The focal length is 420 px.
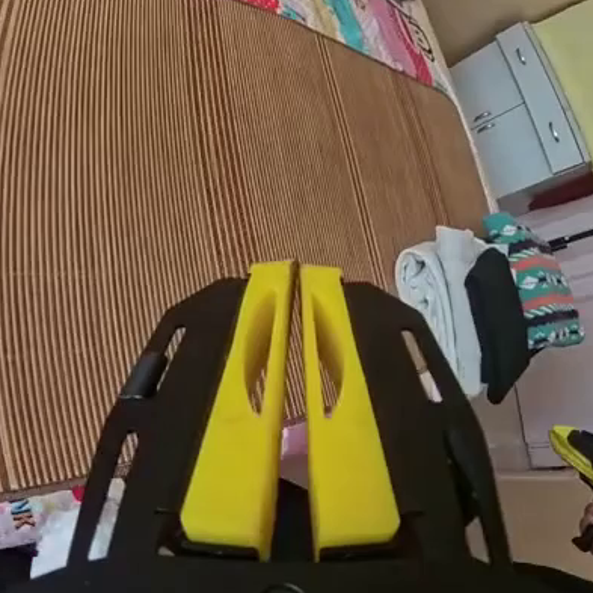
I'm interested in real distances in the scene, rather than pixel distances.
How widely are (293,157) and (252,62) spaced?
20.6 centimetres

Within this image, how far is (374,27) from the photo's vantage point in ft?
3.54

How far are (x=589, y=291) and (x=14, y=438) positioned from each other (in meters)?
2.79

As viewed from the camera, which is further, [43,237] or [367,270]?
[367,270]

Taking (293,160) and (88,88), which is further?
(293,160)

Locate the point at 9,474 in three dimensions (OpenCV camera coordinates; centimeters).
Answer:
(-29.6, 18.7, 36.1)

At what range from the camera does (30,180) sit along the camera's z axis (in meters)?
0.43

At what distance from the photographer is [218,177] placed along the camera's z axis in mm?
604

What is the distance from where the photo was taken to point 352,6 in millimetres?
1033

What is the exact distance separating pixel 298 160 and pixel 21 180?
45.1cm

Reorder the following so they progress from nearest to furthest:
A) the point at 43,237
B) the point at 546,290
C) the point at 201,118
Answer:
the point at 43,237 < the point at 201,118 < the point at 546,290

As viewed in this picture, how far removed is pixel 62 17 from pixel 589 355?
2.97 meters

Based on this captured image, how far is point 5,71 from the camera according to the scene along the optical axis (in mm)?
413

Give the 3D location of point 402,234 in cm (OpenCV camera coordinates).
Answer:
(21.6, -12.5, 84.5)

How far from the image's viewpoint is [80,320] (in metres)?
0.44

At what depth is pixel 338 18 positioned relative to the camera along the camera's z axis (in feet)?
3.18

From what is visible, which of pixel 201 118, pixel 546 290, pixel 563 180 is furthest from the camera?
pixel 563 180

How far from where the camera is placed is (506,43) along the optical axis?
1.99 meters

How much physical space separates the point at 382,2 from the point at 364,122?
66.4 cm

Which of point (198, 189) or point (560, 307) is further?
point (560, 307)

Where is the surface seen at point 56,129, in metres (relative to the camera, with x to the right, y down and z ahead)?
(-0.301, -0.205, 0.456)

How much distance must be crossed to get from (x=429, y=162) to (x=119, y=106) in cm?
76.1

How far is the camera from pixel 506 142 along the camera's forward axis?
2076 mm
